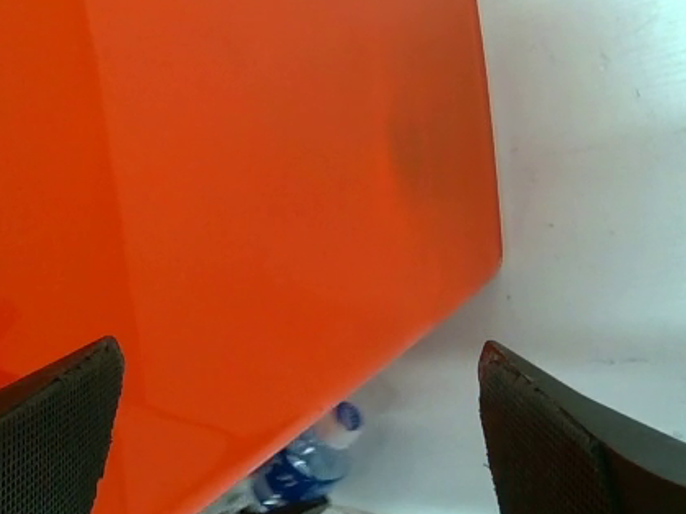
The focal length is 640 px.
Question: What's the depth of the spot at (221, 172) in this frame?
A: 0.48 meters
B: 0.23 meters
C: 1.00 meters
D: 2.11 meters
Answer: B

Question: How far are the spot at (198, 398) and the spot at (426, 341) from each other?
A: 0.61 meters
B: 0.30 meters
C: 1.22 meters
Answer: B

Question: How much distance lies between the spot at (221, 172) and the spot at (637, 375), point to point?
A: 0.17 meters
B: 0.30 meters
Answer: B

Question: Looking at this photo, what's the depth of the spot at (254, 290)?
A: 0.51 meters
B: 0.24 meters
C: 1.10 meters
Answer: B

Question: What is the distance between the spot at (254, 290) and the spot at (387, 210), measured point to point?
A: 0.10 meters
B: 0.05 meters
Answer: A

